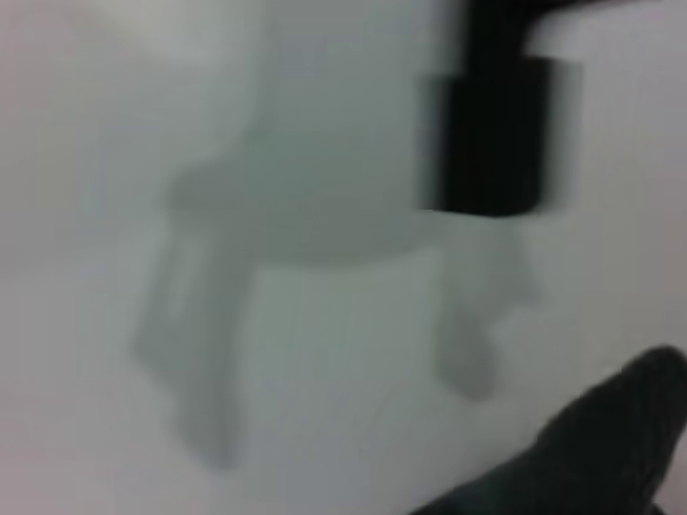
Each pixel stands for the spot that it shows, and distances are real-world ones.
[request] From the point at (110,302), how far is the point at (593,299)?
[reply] About 0.134 metres, straight-line.
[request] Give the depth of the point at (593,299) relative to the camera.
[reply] It's 0.229 metres away.
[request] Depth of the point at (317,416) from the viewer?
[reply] Roughly 0.204 metres.
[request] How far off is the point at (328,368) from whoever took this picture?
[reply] It's roughly 0.209 metres from the lens.
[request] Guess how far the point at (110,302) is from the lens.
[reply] Around 0.208 metres.
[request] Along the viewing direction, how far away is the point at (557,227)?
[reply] About 0.237 metres from the camera.
